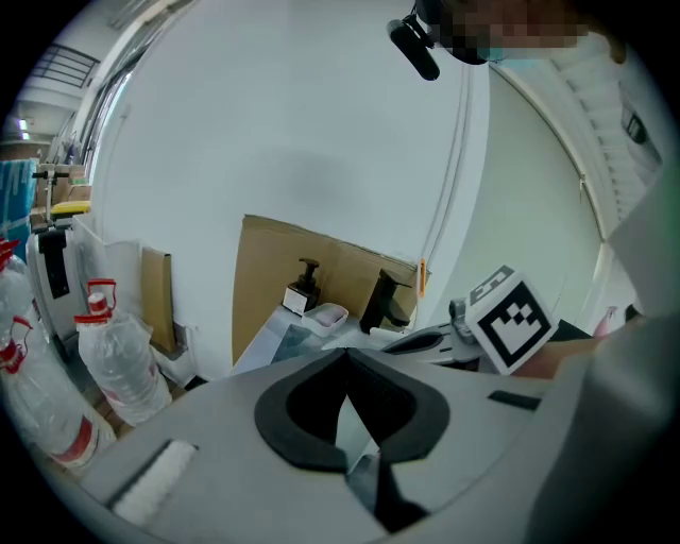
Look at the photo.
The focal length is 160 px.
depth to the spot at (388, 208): 0.455m.
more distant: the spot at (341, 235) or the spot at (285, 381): The spot at (341, 235).
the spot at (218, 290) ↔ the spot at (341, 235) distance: 0.486m.
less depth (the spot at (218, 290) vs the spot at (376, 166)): The spot at (376, 166).
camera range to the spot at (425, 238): 0.481m.
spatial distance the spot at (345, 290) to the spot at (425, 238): 0.308m.
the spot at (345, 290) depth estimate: 0.482m.
